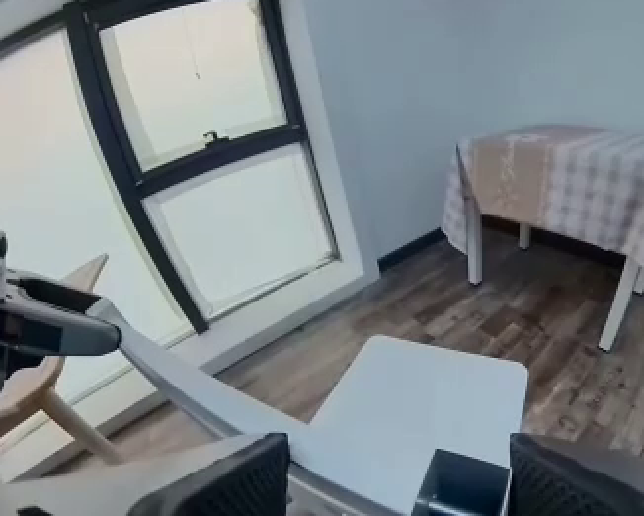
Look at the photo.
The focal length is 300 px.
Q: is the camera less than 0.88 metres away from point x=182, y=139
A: no
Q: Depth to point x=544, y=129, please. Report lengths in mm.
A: It's roughly 1063 millimetres from the lens.
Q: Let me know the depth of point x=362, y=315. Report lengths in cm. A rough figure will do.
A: About 150 centimetres from the camera.
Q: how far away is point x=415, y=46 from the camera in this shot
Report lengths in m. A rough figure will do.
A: It's about 1.42 metres away.
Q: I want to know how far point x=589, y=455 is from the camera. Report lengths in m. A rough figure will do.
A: Point x=589, y=455 sits about 0.04 metres away.
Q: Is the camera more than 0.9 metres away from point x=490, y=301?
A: yes
